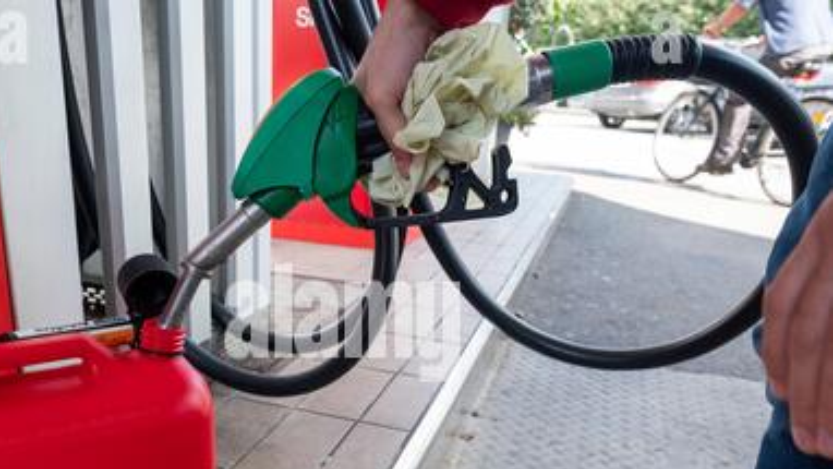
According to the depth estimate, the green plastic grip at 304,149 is eight hundred forty-four millimetres from the camera.
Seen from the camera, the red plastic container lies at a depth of eight hundred sixty-six millimetres.
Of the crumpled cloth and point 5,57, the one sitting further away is point 5,57.
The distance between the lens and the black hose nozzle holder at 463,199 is eight hundred twenty-five millimetres.
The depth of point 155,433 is nine hundred three millimetres.
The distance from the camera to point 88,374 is nine hundred nineteen millimetres.
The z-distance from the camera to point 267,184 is eight hundred sixty-five millimetres.
